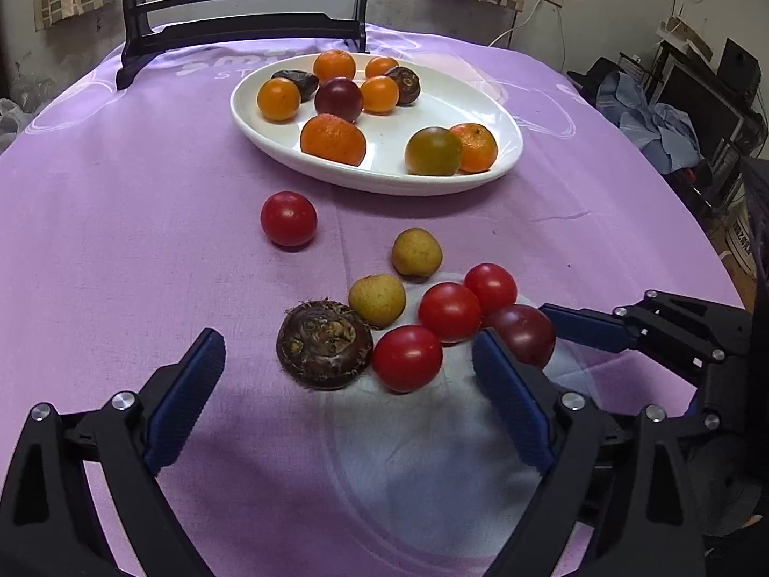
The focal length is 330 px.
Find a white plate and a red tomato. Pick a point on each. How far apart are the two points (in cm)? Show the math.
White plate: at (446, 101), depth ≈ 32.9 cm
Red tomato: at (407, 354), depth ≈ 12.6 cm
Difference in the image plane ≈ 21.8 cm
Depth difference = 32.9 - 12.6 = 20.3 cm
Distance = √(difference in the image plane² + depth difference²) = √(21.8² + 20.3²) = 29.8 cm
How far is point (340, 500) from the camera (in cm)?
10.4
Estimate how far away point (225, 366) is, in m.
0.139
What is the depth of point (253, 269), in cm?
17.5
